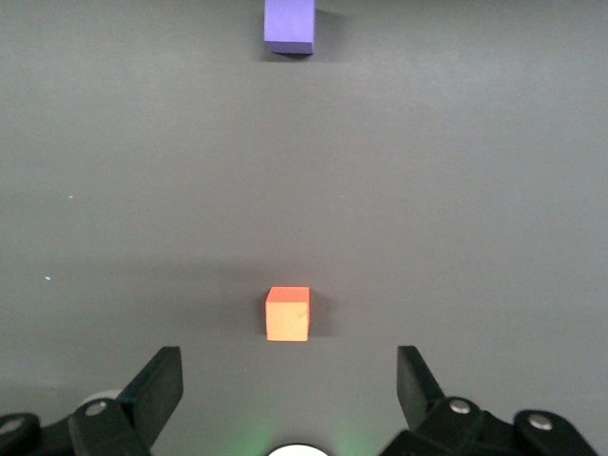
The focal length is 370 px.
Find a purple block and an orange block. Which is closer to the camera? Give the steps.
Purple block: pixel (288, 18), depth ≈ 45.7 cm
Orange block: pixel (288, 303), depth ≈ 54.0 cm
Depths: 45.7 < 54.0
Closer: purple block
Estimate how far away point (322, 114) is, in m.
0.532
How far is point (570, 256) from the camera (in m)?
0.559
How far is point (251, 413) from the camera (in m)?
0.644
